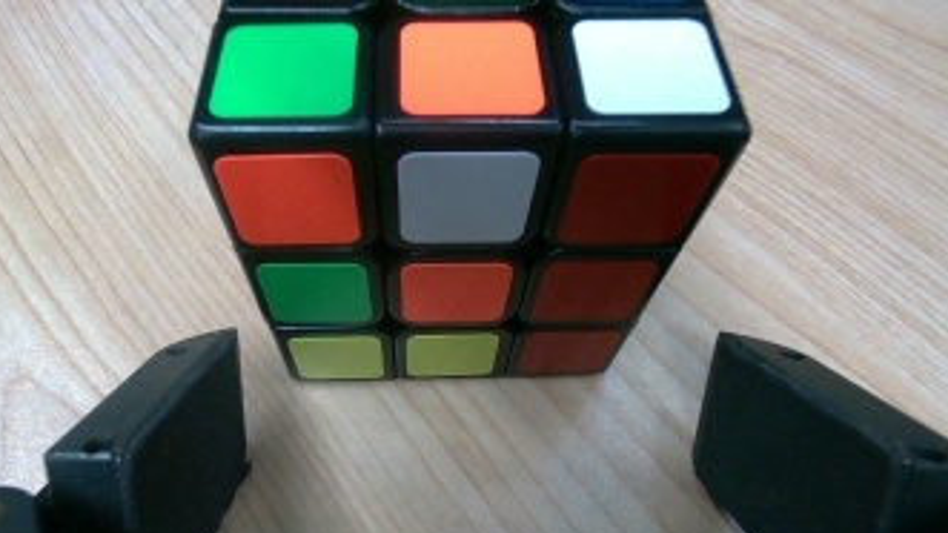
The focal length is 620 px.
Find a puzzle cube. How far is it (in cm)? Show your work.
Position in the image: (465, 153)
Endpoints: (213, 190), (714, 190)
Apparent size = 714 - 213 = 501 px
Real size ≈ 4.8 cm
Depth = focal length · real size / apparent size = 620 · 4.8 / 501 = 5.9 cm
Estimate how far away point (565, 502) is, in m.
0.10
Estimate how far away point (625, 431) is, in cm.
10.4
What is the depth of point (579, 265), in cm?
7.1
